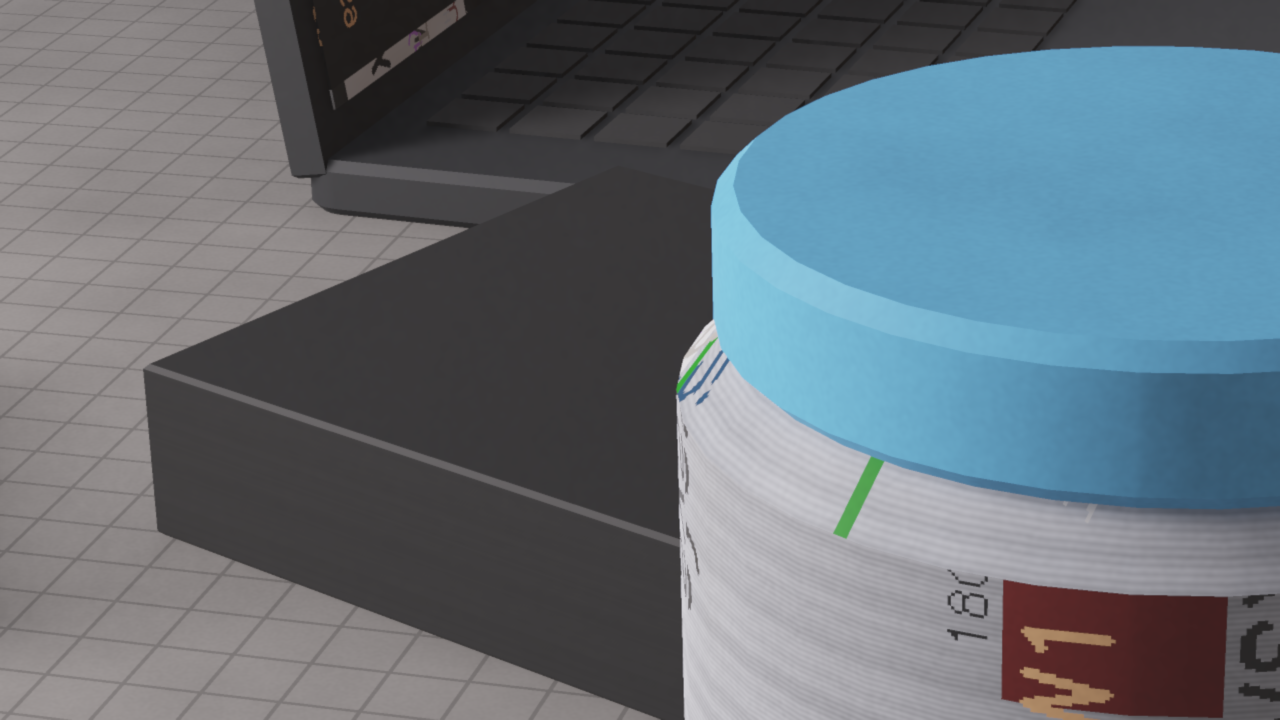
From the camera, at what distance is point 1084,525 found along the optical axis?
28.3cm

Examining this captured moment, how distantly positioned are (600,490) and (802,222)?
21.4 centimetres

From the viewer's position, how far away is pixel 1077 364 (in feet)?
0.911

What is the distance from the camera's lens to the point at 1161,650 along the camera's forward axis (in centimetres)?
28.2

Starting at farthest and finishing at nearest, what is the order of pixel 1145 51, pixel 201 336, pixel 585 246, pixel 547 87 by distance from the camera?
pixel 547 87
pixel 201 336
pixel 585 246
pixel 1145 51

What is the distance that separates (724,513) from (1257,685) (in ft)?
0.166

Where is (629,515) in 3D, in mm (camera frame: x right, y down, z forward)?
(-2, 23, 506)

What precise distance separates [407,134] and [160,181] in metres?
0.056

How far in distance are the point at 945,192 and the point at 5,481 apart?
32.1 cm

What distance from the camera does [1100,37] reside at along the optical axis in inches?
30.60

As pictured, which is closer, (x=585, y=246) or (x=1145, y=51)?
(x=1145, y=51)

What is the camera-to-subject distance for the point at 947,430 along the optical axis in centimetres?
28.5

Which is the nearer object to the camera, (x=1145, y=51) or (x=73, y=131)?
(x=1145, y=51)

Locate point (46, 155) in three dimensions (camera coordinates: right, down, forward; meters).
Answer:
(-0.130, -0.045, 0.759)

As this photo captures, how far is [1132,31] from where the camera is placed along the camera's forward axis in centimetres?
78.1

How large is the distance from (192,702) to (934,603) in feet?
0.834

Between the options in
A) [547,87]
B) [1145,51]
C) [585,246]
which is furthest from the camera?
[547,87]

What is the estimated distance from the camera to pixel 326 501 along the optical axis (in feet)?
1.791

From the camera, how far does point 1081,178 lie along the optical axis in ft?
1.027

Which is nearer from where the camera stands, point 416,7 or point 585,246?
point 585,246

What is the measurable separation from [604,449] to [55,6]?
37.8 cm

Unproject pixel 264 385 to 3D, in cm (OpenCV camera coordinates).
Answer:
(-6.0, 0.4, 55.5)

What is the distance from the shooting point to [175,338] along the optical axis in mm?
658
